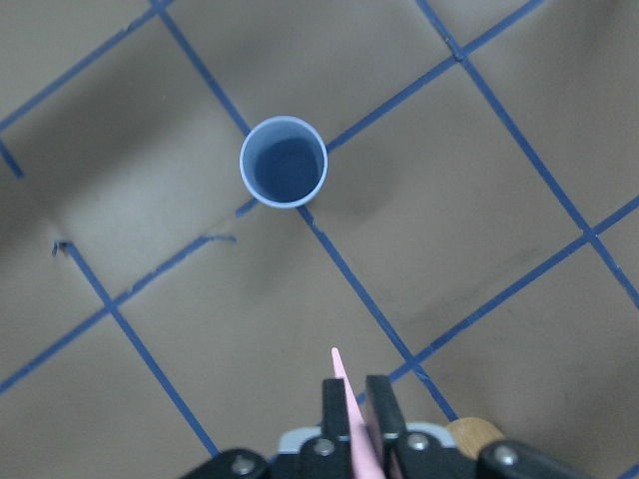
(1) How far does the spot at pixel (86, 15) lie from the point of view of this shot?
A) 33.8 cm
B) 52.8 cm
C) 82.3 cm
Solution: B
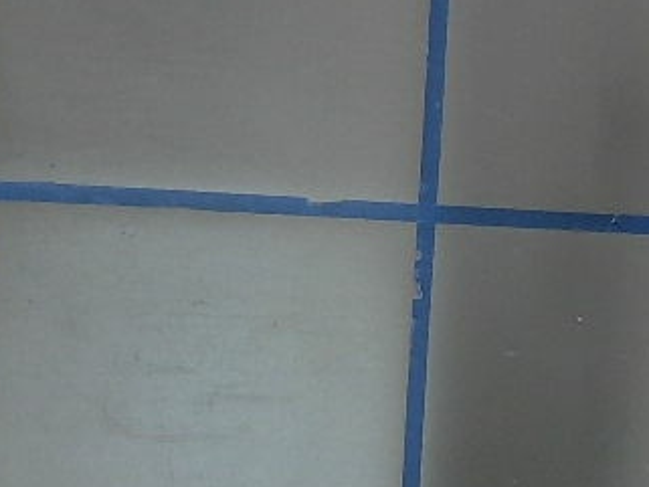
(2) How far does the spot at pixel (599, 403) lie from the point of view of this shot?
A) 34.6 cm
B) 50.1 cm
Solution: B
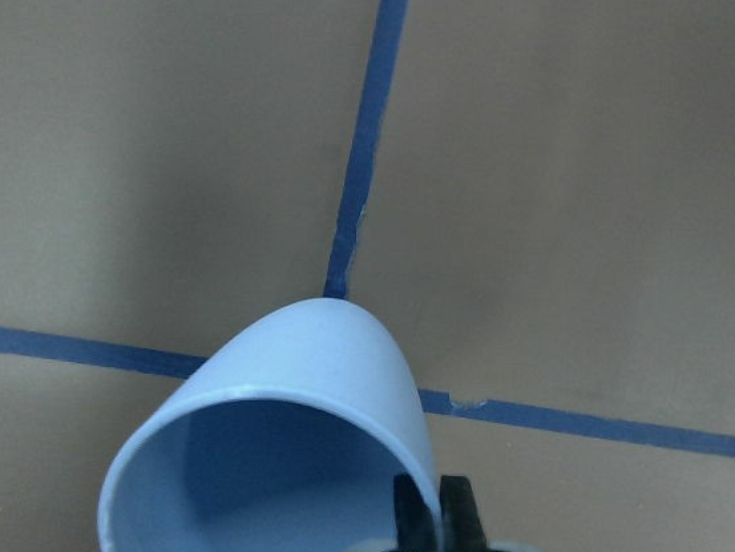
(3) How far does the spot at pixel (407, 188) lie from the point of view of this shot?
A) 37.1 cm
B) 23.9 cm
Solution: B
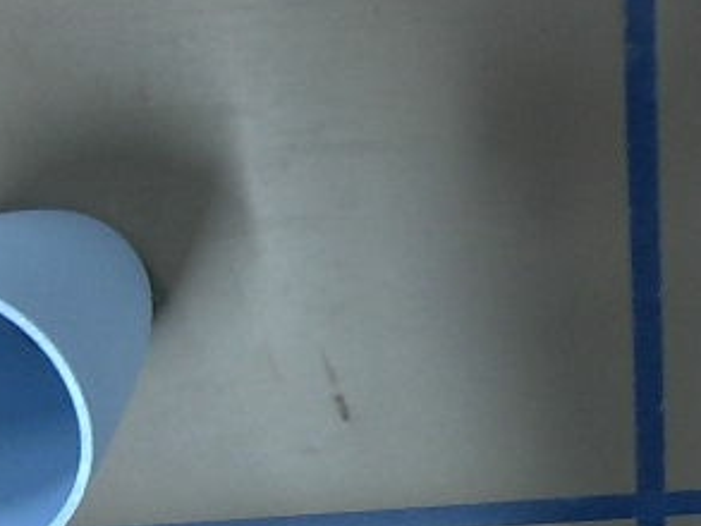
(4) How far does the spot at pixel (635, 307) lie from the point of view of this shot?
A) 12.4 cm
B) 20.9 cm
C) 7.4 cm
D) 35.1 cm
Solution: D
